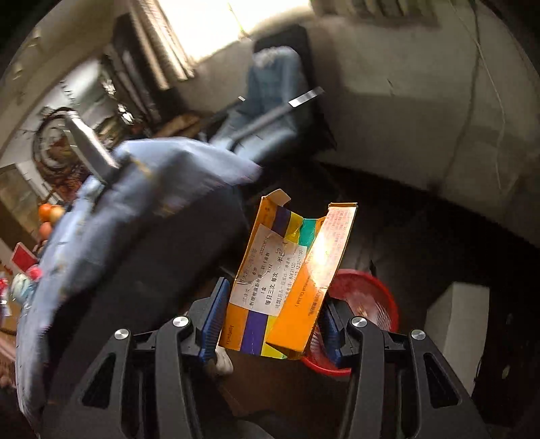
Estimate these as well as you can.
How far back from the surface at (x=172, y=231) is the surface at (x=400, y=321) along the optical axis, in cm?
The gap is 43.5 cm.

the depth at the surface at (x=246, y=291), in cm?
It's about 11.1 cm away.

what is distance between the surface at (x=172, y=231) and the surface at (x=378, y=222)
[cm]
Estimated: 95.7 cm.

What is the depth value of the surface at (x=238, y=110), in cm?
It's 95.3 cm away.

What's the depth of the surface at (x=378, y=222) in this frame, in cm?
Estimated at 91.7 cm.

